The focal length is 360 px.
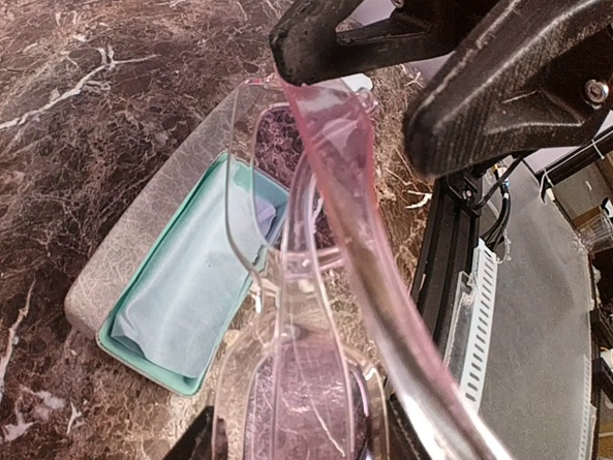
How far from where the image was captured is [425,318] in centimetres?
30.5

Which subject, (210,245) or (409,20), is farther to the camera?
(210,245)

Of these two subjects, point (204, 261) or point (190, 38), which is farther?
point (190, 38)

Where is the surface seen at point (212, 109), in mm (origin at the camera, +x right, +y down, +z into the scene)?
(-79, -102, 280)

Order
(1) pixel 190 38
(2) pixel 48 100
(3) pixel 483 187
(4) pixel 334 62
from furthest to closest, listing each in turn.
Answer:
(3) pixel 483 187, (1) pixel 190 38, (2) pixel 48 100, (4) pixel 334 62

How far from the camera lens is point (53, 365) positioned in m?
0.150

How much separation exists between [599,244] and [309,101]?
81.5cm

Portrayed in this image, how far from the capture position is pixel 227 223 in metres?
0.235

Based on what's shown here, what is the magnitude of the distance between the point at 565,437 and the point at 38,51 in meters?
0.776

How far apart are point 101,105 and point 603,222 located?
2.863ft

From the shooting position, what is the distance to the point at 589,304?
574 millimetres

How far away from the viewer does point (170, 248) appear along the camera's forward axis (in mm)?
190

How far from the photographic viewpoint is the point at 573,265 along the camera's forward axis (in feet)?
1.924

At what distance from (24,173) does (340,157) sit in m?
0.209

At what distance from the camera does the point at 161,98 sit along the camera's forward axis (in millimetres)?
258

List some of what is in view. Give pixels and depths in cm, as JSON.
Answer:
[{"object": "open case", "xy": [128, 252], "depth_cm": 12.2}]

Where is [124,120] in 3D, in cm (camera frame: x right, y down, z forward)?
(-13.5, -8.2, 23.3)

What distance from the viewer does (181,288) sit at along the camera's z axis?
0.654ft
